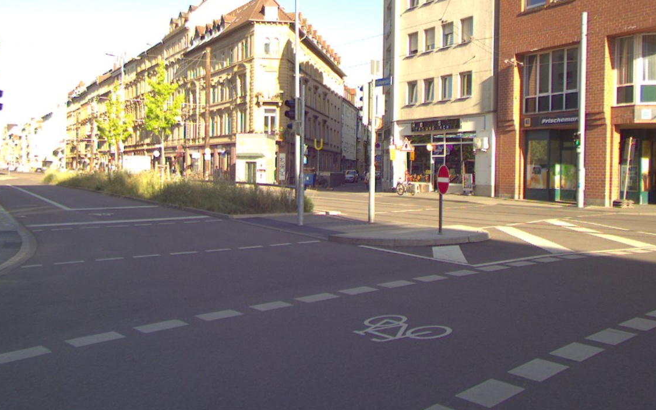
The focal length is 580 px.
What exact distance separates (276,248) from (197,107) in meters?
59.3

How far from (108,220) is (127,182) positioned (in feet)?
44.7

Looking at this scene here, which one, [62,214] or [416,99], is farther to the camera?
[416,99]

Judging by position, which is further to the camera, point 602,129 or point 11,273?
point 602,129

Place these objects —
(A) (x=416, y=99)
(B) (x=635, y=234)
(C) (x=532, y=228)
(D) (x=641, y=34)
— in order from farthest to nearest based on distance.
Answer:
(A) (x=416, y=99), (D) (x=641, y=34), (C) (x=532, y=228), (B) (x=635, y=234)

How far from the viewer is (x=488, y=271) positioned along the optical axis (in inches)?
353

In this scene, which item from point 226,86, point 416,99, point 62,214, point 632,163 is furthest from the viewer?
point 226,86

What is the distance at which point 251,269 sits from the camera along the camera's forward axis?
29.9ft

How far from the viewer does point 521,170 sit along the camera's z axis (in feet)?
103

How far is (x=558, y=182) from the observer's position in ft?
101

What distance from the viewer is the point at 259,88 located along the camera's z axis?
182ft

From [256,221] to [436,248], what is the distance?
6.52 m

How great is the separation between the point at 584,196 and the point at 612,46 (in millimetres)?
6442

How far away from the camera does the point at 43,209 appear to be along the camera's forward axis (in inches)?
825

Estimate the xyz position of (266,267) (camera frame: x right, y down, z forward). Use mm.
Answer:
(-1009, 967, 9351)

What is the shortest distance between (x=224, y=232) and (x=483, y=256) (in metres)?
6.34

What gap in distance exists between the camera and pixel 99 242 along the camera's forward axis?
1226cm

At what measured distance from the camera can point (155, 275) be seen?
28.2 ft

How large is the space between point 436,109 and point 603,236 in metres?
22.3

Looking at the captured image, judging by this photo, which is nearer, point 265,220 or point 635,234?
point 635,234

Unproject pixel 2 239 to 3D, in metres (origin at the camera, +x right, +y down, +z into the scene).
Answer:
(-7.39, 0.77, 12.39)

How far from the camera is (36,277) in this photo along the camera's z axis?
8329 millimetres

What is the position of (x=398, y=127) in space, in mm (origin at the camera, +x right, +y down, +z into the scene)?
(4480, -4856, 38283)
